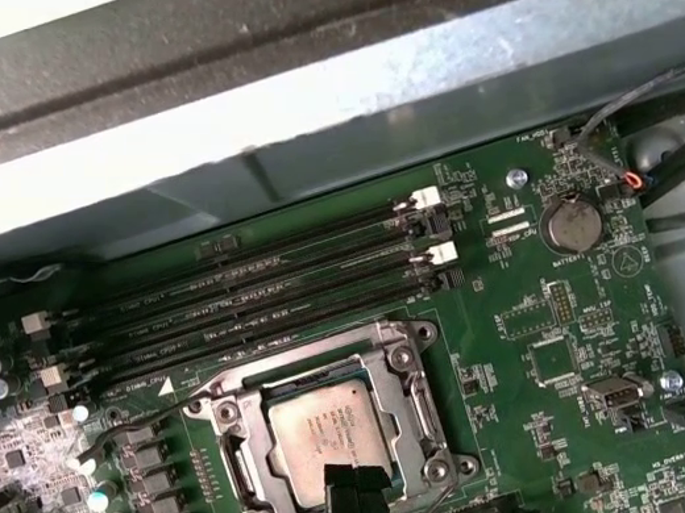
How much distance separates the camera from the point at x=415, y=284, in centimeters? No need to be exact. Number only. 20
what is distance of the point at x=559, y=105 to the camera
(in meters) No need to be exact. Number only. 0.18
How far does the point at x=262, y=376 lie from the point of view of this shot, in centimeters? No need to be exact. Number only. 20
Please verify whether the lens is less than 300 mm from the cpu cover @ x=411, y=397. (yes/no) Yes.
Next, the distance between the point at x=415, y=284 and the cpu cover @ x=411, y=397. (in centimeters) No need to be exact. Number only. 4
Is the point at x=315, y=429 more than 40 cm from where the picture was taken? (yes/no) No.
